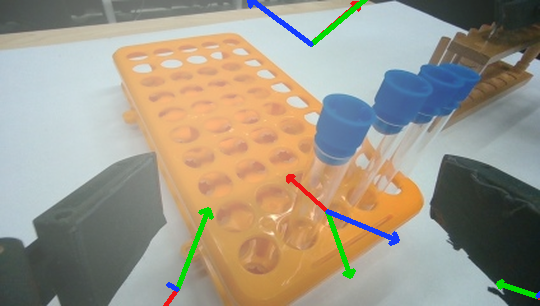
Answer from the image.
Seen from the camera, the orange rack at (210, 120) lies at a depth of 189 millimeters.
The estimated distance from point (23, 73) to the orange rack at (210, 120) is 237 millimeters.
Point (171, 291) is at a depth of 155 millimeters.
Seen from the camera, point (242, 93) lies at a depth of 214 millimeters.
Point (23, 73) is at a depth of 279 millimeters.
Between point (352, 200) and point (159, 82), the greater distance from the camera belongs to point (159, 82).
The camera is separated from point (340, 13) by 525 millimeters.
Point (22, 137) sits 221 millimeters from the camera.
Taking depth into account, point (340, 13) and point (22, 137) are 519 millimeters apart.
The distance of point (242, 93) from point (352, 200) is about 117 millimeters.
